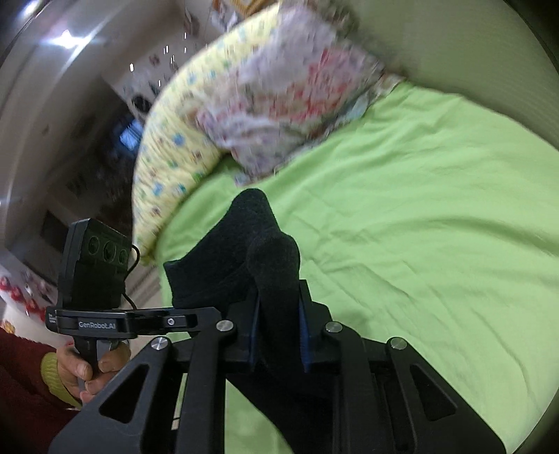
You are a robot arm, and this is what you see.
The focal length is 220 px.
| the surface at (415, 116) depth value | 9.9 inches |
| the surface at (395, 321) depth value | 7.0 inches |
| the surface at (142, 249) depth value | 19.2 inches |
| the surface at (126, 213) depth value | 106.7 inches |
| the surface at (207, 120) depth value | 16.3 inches |
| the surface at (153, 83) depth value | 71.7 inches |
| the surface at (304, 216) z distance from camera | 12.4 inches |
